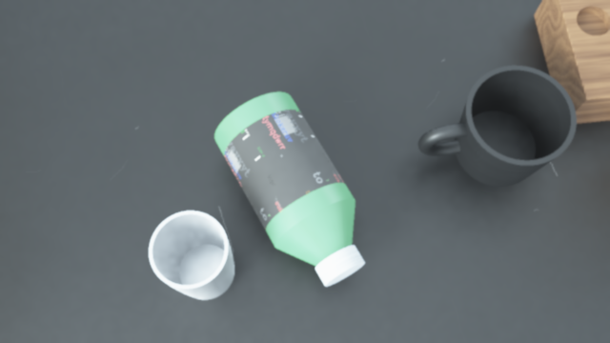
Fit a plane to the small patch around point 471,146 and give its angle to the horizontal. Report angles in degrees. 85
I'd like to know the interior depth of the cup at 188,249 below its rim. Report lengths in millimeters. 67
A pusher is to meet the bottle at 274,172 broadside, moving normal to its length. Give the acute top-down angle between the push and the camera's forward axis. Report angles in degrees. 61
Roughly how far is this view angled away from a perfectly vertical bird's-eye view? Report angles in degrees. 19
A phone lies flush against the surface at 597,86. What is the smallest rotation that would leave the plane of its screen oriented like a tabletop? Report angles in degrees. 0
